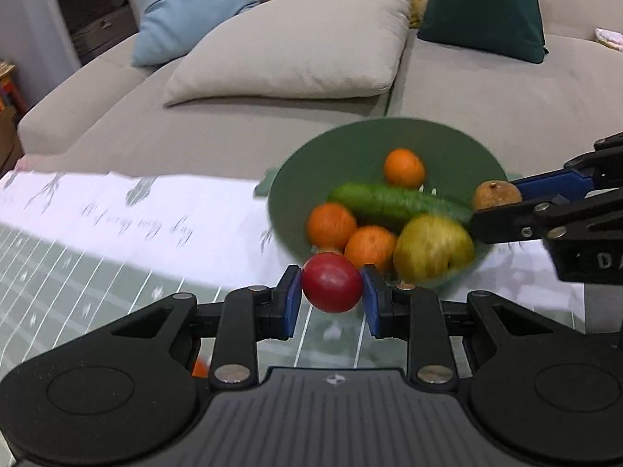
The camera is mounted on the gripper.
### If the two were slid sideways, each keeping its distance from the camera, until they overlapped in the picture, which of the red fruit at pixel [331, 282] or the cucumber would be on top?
the red fruit

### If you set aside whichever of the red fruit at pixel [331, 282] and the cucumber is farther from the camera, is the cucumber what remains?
no

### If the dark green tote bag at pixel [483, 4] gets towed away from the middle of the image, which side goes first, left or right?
right

